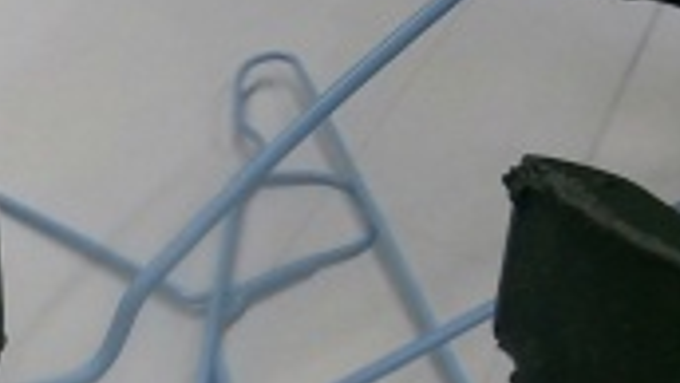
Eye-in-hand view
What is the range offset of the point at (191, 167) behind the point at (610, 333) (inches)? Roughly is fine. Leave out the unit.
11
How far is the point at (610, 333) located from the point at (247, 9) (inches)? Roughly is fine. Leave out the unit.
16
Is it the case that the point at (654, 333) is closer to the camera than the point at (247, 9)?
yes
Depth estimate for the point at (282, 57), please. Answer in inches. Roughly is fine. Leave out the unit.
17
